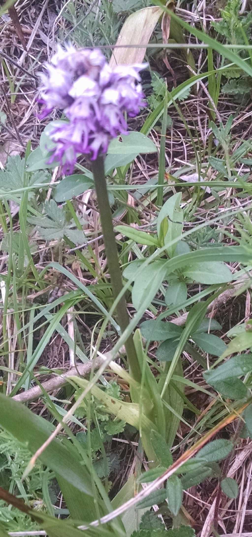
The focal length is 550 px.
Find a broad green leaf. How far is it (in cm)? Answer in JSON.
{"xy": [150, 392], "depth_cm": 26.9}
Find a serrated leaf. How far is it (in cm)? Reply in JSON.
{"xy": [57, 224], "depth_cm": 33.0}
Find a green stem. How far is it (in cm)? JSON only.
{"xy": [113, 261], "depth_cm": 22.2}
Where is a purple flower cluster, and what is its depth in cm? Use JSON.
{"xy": [88, 102], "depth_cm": 18.5}
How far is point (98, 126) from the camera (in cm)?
18.9
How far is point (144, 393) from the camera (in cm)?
26.5
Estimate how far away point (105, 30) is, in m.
0.382
